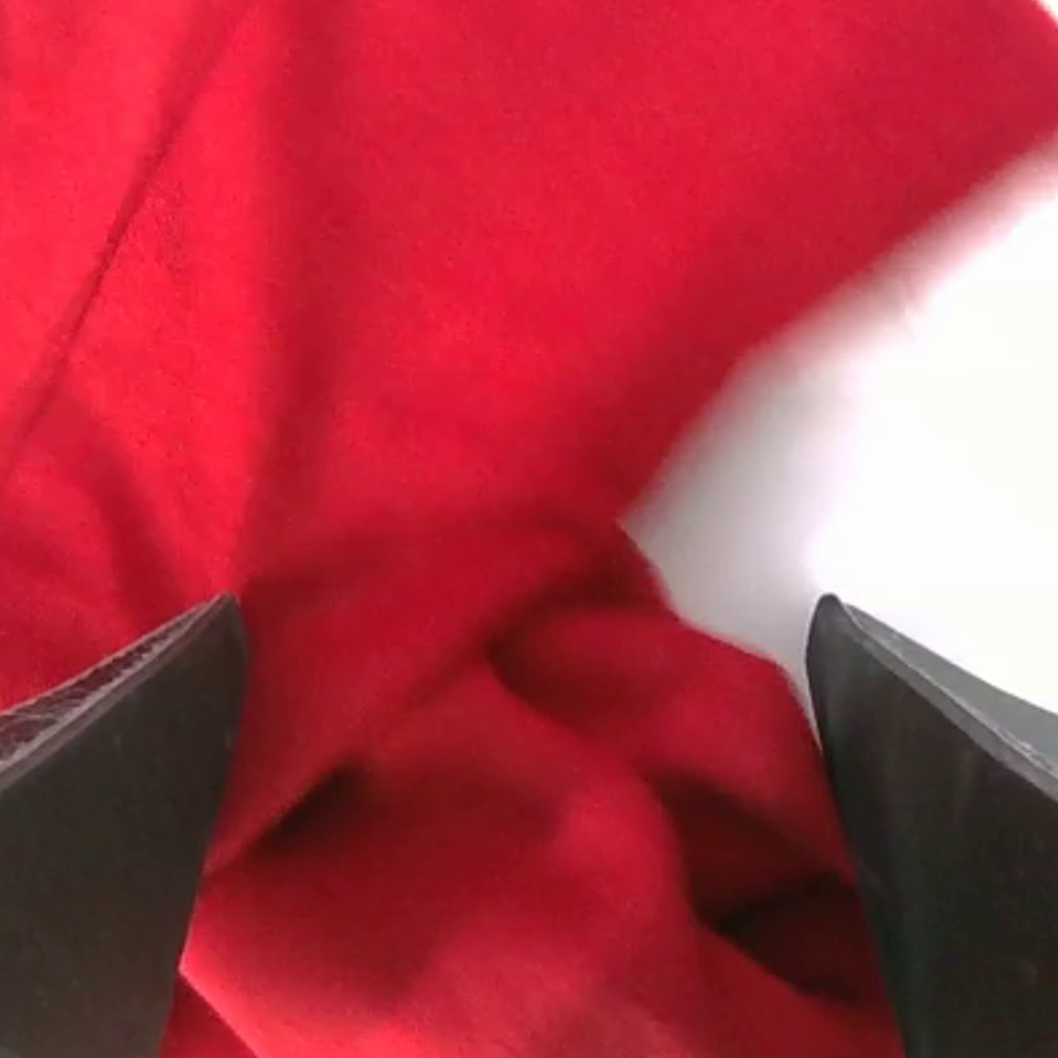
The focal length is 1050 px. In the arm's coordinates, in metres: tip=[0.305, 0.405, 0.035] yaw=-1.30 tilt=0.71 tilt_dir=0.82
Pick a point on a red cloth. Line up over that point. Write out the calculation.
Red cloth: pixel (277, 220)
Where the gripper would land: (522, 630)
Offset right in the picture ≈ -0.037 m
Offset up in the picture ≈ 0.057 m
Picture right, in the arm's axes = (cos(yaw), sin(yaw)) = (cos(-1.30), sin(-1.30)) = (0.267, -0.964)
Picture up, in the arm's axes = (-sin(yaw), cos(yaw)) = (0.964, 0.267)
Move = offset right × picture right + offset up × picture up = -0.037 × (0.267, -0.964) + 0.057 × (0.964, 0.267) = (0.045, 0.051) m
Target = tip + move = (0.305, 0.405) + (0.045, 0.051) = (0.350, 0.456) m
Distance to move = √(0.045² + 0.051²) = 0.068 m
Lined up before the move (within 0.02 m)? 0.068 ≥ 0.02, so no
